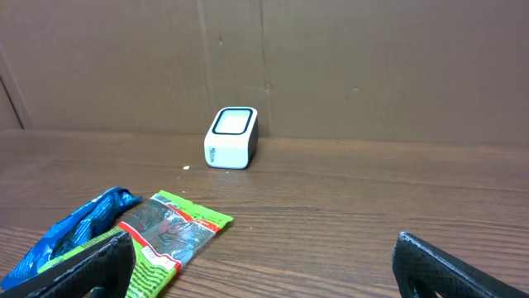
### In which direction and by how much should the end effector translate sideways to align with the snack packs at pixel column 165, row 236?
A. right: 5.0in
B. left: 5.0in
B. left: 5.0in

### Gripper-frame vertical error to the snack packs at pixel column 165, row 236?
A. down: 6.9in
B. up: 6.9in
A. down: 6.9in

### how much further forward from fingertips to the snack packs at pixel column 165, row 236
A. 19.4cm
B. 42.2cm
A. 19.4cm

